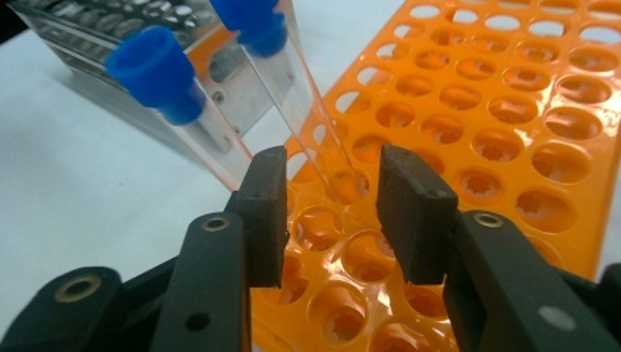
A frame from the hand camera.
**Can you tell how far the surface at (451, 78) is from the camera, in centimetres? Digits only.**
15.7

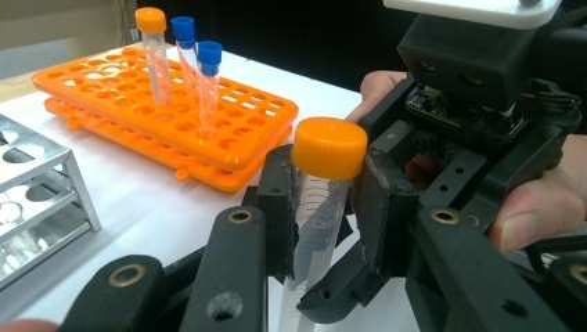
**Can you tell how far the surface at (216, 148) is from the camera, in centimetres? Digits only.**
24.2

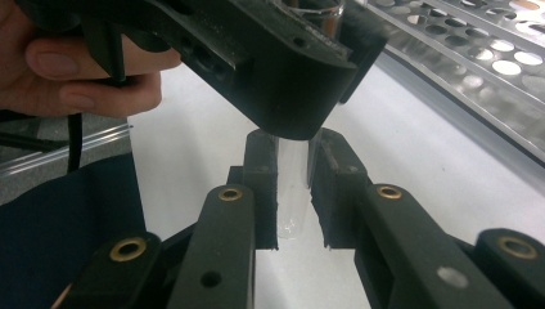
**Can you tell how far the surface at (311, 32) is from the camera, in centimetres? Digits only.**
6.5

